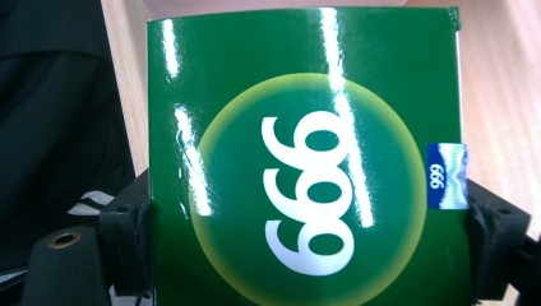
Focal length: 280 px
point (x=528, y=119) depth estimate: 25.2cm
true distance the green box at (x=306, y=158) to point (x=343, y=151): 0.9cm
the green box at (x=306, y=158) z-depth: 6.5cm
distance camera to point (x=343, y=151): 6.5cm
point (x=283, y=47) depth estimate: 6.6cm
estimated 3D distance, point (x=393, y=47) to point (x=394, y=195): 3.5cm
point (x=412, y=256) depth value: 6.6cm
